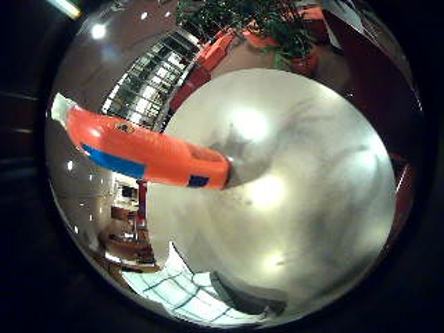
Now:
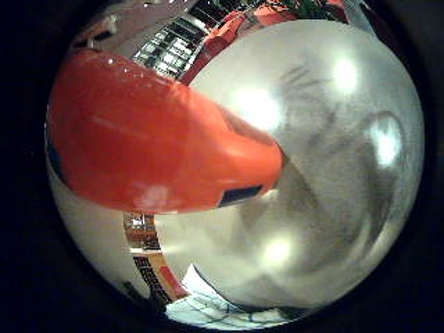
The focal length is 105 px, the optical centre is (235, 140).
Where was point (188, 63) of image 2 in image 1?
[180, 78]
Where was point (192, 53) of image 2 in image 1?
[185, 68]
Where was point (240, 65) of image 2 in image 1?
[199, 111]
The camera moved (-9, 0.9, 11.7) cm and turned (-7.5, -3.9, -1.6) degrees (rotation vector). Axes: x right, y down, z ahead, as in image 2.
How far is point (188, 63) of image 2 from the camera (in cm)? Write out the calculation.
Match in image 1: (180, 78)
Lens distortion: too large to triangulate
Depth by eye: about 421.6 cm
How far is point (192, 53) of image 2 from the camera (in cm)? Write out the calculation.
Match in image 1: (185, 68)
Lens distortion: too large to triangulate
Depth by eye: about 411.5 cm
